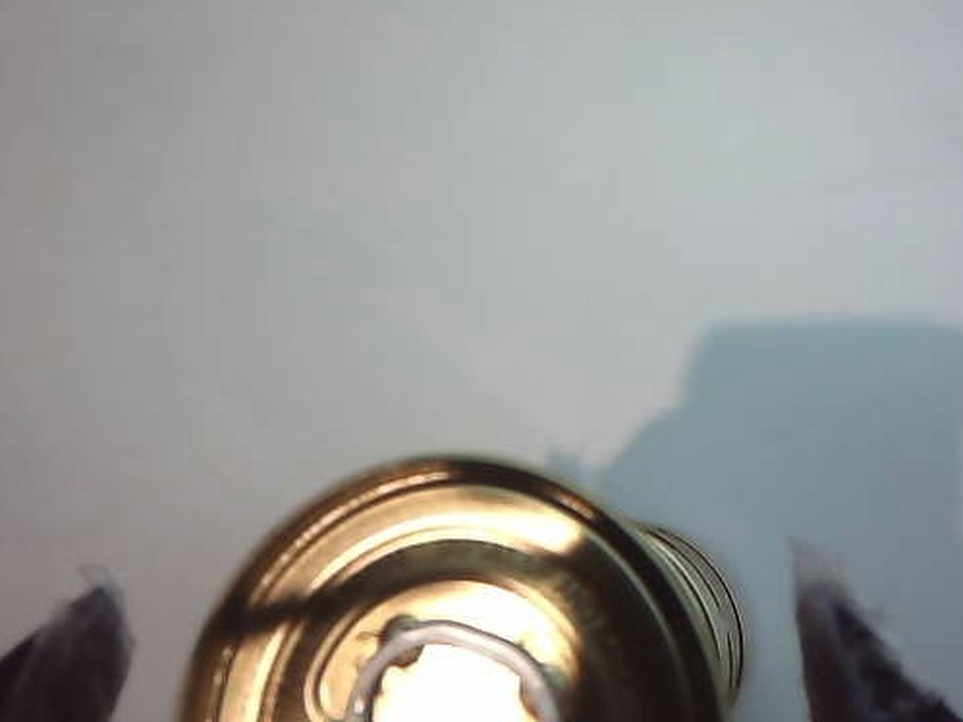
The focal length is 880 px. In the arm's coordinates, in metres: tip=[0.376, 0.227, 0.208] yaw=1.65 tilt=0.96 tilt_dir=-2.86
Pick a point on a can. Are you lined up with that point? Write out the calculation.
Can: pixel (440, 587)
Where the gripper would land if lowered straight down: (457, 597)
Error right in the image ≈ 0.000 m
Error up in the image ≈ 0.001 m
Image right, in the arm's axes = (cos(yaw), sin(yaw)) = (cos(1.65), sin(1.65)) = (-0.079, 0.997)
Image up, in the arm's axes = (-sin(yaw), cos(yaw)) = (-0.997, -0.079)
Move = error right × image right + error up × image up = 0.000 × (-0.079, 0.997) + 0.001 × (-0.997, -0.079) = (-0.001, 0.000) m
Target = tip + move = (0.376, 0.227) + (-0.001, 0.000) = (0.375, 0.227) m
Length of the move = √((-0.001)² + 0.000²) = 0.001 m
Lined up (within 0.02 m)? 0.001 < 0.02, so yes
